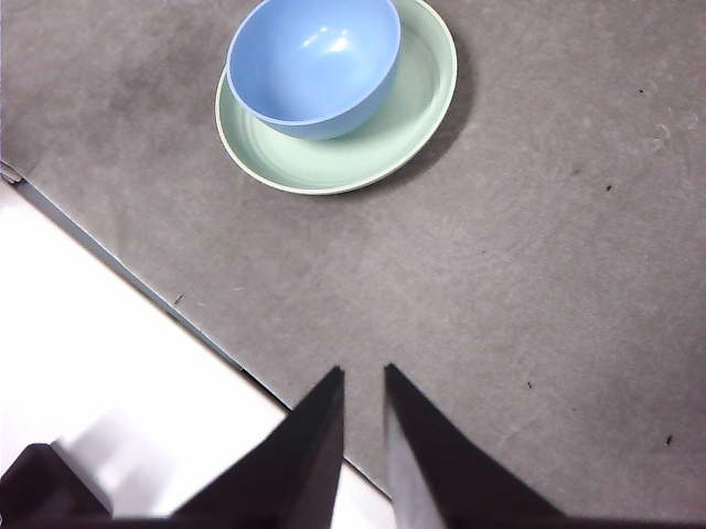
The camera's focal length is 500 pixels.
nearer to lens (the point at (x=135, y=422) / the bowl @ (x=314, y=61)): point at (x=135, y=422)
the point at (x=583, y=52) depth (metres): 0.382
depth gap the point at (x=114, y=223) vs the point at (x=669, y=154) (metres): 0.083
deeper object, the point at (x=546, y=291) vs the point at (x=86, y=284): point at (x=86, y=284)
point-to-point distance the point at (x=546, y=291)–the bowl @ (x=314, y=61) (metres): 0.266
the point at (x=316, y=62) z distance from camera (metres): 0.422
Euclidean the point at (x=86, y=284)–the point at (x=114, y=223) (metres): 0.056
